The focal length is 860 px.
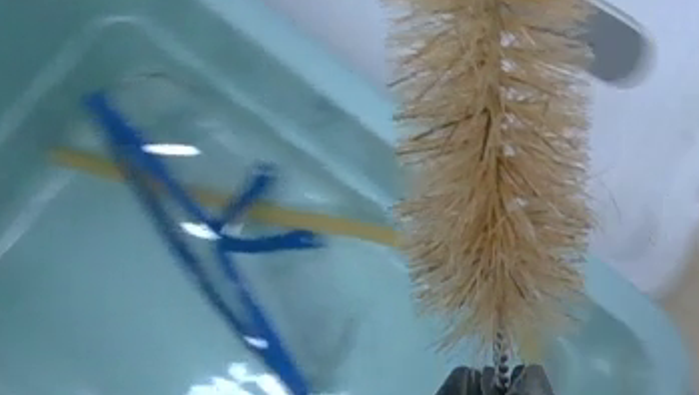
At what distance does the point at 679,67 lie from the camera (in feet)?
1.291

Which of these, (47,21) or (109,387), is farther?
(109,387)

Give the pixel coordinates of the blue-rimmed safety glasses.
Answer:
(199, 233)

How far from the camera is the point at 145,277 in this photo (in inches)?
16.43

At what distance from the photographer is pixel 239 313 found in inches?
16.09

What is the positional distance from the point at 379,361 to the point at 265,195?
93mm

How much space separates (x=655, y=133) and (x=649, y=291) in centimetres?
7.5

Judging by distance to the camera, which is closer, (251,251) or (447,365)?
(447,365)

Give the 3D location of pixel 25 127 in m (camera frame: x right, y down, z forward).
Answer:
(-0.130, -0.028, 0.398)

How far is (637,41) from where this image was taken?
39.8 cm

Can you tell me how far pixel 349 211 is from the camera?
408 millimetres

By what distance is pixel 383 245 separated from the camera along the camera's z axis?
0.404m

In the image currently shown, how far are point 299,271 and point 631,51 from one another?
18.8 cm

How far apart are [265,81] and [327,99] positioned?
0.073 m

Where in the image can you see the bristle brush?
(489,51)

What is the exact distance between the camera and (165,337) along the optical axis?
41.1 centimetres

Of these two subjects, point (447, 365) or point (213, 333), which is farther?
point (213, 333)

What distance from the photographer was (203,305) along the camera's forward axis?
41.2cm

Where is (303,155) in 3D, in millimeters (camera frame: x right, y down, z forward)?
(-18, -19, 407)
